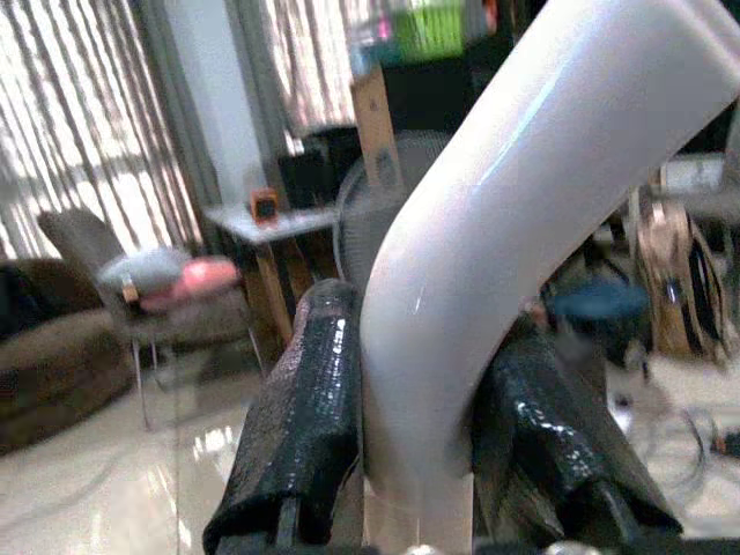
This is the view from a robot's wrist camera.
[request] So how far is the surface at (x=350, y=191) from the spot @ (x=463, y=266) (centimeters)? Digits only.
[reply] 78.9
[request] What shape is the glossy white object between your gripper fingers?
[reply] A bent tube
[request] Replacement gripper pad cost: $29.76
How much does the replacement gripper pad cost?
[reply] The replacement gripper pad costs $29.76.
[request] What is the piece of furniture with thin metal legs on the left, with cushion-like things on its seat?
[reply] A chair
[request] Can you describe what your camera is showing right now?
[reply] Two black gripper fingers are around a bent, glossy white object, with a blurry room behind containing a chair, a table, a fan and curtained windows.
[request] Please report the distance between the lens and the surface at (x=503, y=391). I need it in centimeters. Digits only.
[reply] 6.1
